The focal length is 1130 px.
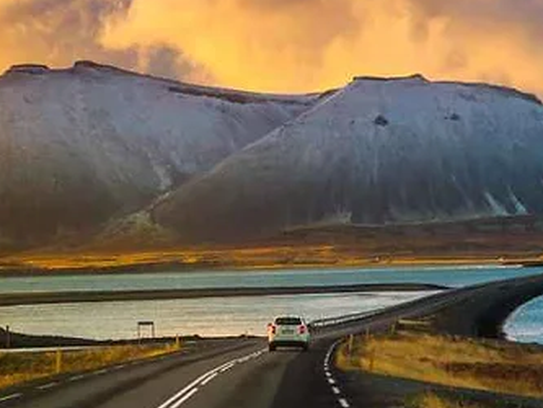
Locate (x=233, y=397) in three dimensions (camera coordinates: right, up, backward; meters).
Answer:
(-1.00, -5.18, -30.08)

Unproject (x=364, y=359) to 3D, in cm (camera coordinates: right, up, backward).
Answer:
(383, -643, -4623)

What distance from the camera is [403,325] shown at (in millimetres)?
73835

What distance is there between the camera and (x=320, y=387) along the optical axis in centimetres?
3320

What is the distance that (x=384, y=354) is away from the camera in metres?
50.1

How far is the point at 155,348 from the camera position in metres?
64.3

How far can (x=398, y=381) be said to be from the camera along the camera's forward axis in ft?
120

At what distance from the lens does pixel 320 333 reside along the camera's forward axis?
71790 millimetres

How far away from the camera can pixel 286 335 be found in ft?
182

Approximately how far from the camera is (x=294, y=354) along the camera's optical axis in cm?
5136

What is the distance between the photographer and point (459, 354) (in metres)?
58.3
